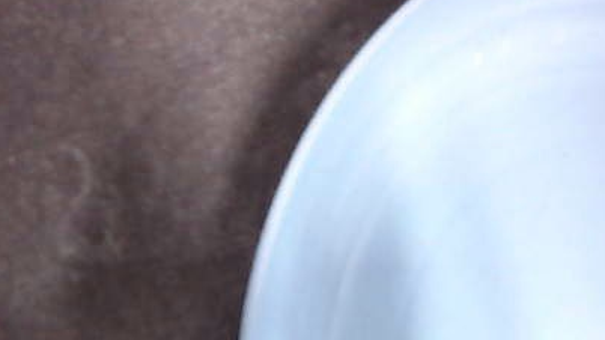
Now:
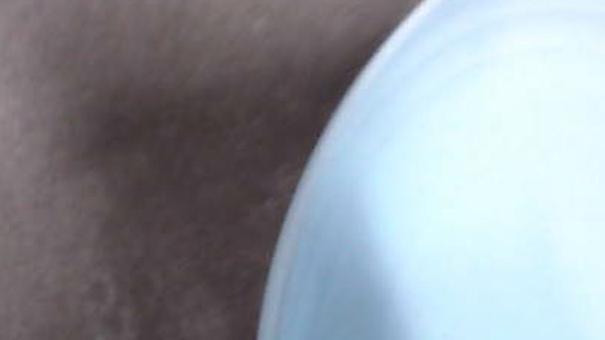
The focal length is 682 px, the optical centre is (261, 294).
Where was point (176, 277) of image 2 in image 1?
[153, 167]
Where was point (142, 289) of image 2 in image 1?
[98, 179]
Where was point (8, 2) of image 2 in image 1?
out of view
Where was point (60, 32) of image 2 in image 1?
out of view
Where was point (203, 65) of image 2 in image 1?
out of view
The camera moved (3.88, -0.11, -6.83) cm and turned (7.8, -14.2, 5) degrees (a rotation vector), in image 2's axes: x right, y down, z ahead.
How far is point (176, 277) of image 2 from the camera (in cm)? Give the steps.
Match in image 1: (153, 167)
Lens distortion: small
Without the rotation = (153, 167) rotated by (-7.8, 14.2, -5) degrees = (317, 265)
Disparity in x = 317 - 176 = 141 px
Pixels from centre = 317 - 261 = 56 px
Depth = (focal length * move right - pixels from centre * move ahead) / disparity = (682 * 3.88 - 56 * (-6.83)) / 141 = (2646.16 - (-382.48)) / 141 = 3028.64 / 141 = 21.5 cm
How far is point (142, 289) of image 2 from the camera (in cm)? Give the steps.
Match in image 1: (98, 179)
Lens distortion: small
Without the rotation = (98, 179) rotated by (-7.8, 14.2, -5) degrees = (266, 282)
Disparity in x = 266 - 142 = 124 px
Pixels from centre = 266 - 261 = 5 px
Depth = (focal length * move right - pixels from centre * move ahead) / disparity = (682 * 3.88 - 5 * (-6.83)) / 124 = (2646.16 - (-34.15)) / 124 = 2680.31 / 124 = 21.6 cm
